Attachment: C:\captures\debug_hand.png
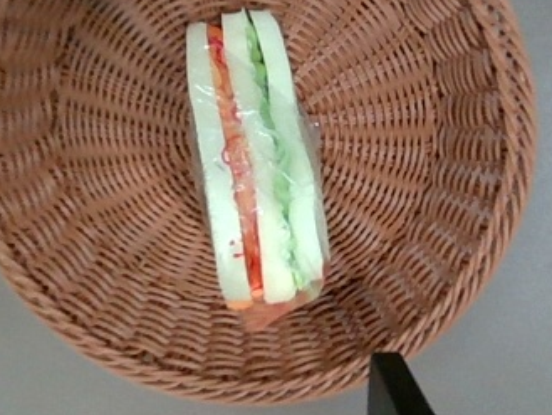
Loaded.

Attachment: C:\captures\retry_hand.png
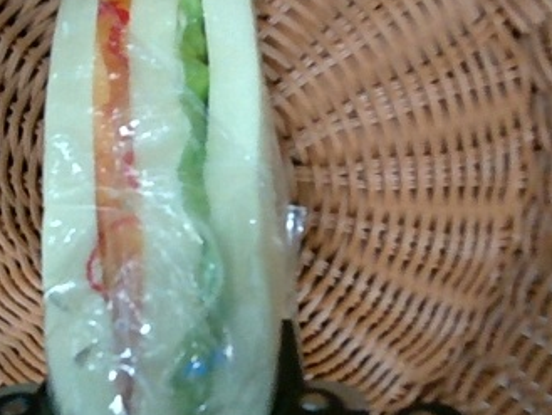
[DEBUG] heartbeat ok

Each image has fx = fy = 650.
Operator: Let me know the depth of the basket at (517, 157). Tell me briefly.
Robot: Looks like 19.5 cm.
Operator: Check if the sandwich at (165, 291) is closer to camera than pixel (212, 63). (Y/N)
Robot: Y
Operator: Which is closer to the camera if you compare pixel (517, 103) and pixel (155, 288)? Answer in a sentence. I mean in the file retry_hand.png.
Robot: Pixel (155, 288) sits closer.
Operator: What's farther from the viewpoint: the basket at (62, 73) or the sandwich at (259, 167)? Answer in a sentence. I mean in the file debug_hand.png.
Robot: I'd go with the basket.
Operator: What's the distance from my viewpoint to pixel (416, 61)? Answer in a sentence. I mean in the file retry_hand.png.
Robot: It's 18.6 cm away.
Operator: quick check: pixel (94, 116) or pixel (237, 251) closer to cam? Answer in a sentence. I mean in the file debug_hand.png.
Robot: Pixel (237, 251) is closer to the camera.
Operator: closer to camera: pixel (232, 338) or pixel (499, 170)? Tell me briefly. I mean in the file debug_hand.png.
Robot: Closer: pixel (499, 170)
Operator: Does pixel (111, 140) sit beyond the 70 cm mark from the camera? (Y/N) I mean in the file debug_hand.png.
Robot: N
